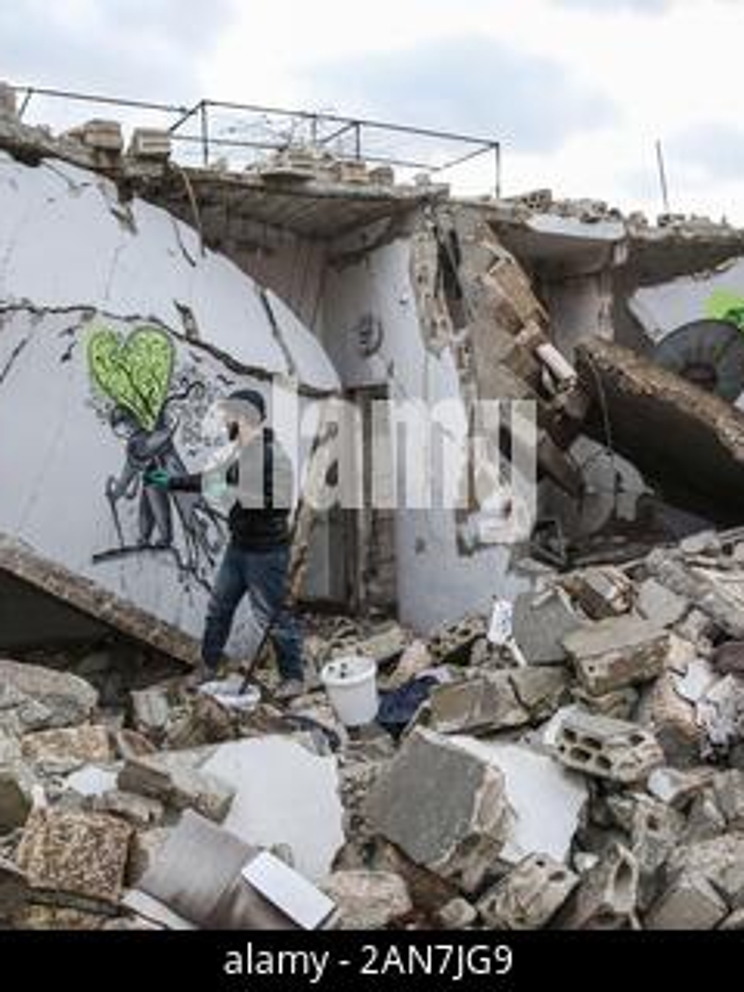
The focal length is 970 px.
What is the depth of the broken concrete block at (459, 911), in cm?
338.6
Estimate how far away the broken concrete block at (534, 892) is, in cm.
337.9
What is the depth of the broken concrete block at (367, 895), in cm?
338.9
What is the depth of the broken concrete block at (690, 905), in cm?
337.3
